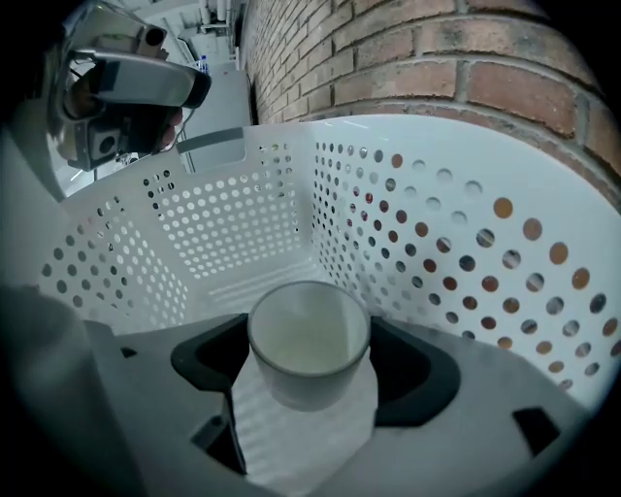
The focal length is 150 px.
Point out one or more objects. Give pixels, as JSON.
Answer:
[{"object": "cup", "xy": [308, 339]}]

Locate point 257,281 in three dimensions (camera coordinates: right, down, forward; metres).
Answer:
(-0.088, 0.059, 0.233)

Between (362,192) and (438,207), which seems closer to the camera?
(438,207)

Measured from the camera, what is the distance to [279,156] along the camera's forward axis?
0.169m

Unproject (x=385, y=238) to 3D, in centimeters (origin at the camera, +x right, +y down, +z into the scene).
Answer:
(5.6, -0.6, 10.2)

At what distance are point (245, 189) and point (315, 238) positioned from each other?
0.123m

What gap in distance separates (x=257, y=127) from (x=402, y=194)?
0.174 m

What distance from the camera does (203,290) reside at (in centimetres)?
21.1

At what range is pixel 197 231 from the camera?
0.567ft

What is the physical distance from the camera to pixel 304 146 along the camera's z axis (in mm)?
166

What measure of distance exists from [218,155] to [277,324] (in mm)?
1281

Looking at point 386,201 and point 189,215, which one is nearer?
point 386,201

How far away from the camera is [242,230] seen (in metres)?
0.202

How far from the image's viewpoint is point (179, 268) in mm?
179

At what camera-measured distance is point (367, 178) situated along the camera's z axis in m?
0.102

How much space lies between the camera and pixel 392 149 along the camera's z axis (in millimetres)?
76

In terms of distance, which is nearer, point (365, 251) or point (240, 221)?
point (365, 251)

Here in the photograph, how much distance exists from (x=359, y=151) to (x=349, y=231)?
7.3 centimetres
